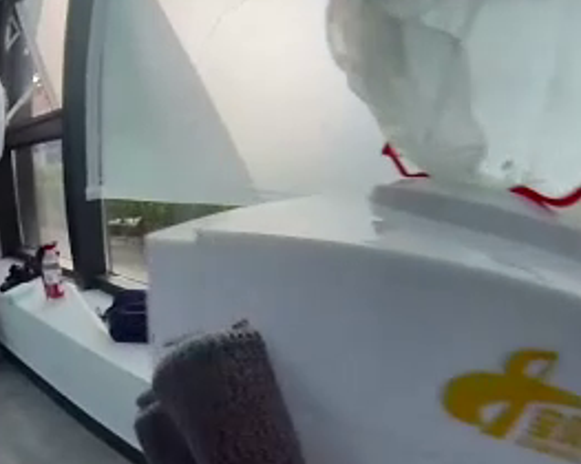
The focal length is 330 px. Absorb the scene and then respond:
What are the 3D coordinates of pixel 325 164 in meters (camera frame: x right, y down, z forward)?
(0.083, -0.161, 0.829)

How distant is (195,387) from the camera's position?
0.084m

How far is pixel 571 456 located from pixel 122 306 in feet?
3.418

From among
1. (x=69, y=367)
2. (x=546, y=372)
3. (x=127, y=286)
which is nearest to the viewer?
(x=546, y=372)

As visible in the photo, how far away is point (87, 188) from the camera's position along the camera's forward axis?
122.8cm

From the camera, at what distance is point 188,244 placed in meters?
0.118

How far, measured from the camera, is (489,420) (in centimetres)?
7.6

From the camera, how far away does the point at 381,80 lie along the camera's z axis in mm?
168

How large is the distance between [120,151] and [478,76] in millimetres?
1274

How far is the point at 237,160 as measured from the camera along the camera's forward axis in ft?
3.102

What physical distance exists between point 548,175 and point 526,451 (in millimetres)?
115

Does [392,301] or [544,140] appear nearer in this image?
[392,301]

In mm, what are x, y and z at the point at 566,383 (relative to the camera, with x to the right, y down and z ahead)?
(74, 33, 67)

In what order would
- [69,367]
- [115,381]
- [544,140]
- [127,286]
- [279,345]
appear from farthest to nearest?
[127,286] → [69,367] → [115,381] → [544,140] → [279,345]

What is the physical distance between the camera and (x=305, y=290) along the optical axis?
98 mm

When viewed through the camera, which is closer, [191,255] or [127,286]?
[191,255]

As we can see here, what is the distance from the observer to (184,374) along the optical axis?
86 mm

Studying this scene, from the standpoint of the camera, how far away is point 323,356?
97 millimetres

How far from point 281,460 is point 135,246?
1.346 metres

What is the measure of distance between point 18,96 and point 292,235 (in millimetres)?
2193

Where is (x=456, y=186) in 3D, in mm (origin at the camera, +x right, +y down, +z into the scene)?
(80, -25, 162)

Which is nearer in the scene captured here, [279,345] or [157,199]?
[279,345]

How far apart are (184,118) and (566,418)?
1.104 m
